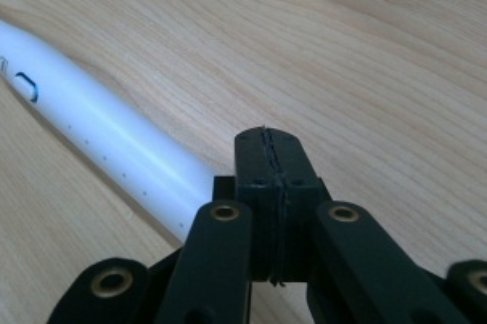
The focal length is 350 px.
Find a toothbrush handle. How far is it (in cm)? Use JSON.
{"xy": [145, 162], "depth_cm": 10.5}
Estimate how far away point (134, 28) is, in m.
0.17
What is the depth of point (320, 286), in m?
0.07
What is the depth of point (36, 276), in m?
0.12
